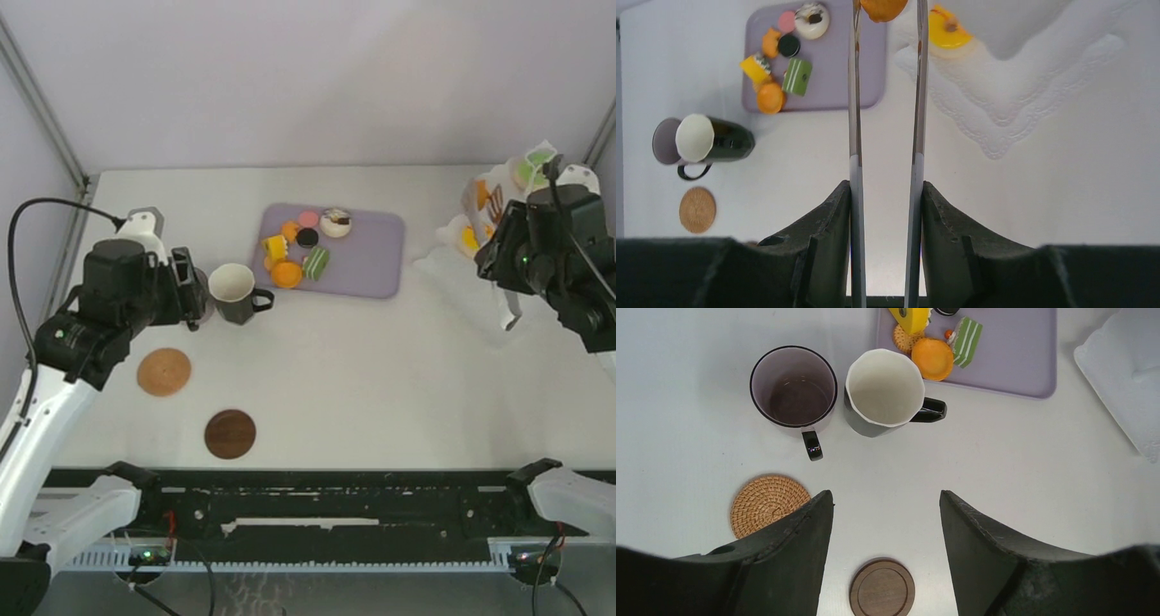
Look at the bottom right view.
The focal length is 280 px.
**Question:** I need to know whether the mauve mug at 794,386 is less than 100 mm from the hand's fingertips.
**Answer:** No

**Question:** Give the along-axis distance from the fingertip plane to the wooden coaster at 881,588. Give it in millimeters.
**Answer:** 24 mm

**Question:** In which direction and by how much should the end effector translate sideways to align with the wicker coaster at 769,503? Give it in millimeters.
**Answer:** Left: 151 mm

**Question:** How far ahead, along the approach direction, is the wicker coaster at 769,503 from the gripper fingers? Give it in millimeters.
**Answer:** 101 mm

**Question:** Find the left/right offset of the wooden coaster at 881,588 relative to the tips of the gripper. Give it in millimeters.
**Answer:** Left: 9 mm

